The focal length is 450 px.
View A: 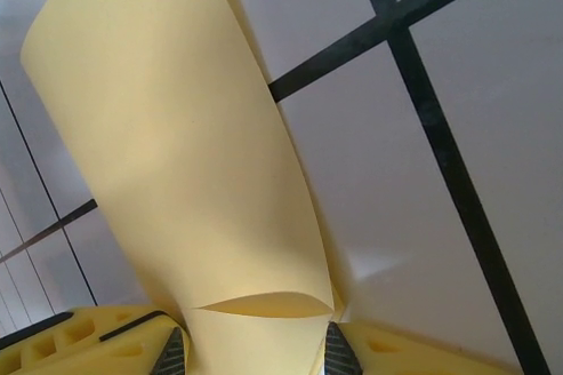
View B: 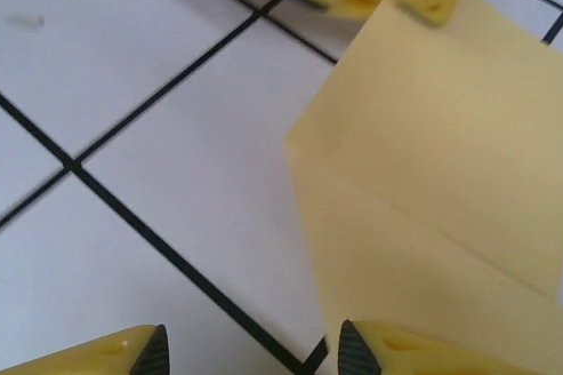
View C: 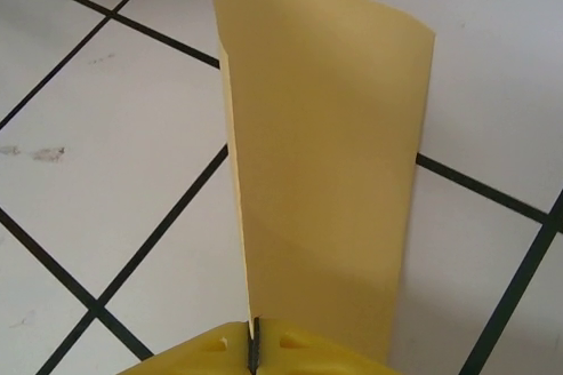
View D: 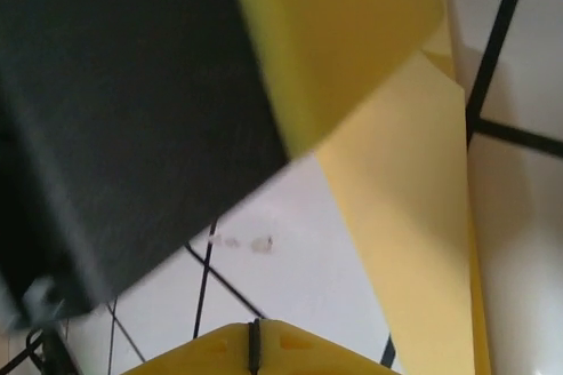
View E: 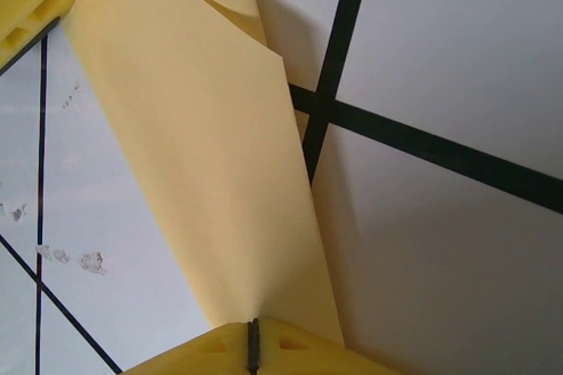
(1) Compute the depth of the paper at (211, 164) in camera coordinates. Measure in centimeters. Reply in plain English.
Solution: Depth: 9.3cm.
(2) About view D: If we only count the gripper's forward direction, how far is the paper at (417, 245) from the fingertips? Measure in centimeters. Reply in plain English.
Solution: Looks like 4.0cm.
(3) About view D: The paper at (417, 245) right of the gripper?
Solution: Yes
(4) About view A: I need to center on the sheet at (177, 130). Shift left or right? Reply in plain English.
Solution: Pretty sure it's left.
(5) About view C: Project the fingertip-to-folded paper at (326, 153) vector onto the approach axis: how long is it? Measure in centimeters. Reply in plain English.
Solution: Something like 7.0cm.
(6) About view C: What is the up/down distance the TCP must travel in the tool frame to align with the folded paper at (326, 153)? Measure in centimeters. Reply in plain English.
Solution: 1.4cm up relative to the gripper axis.
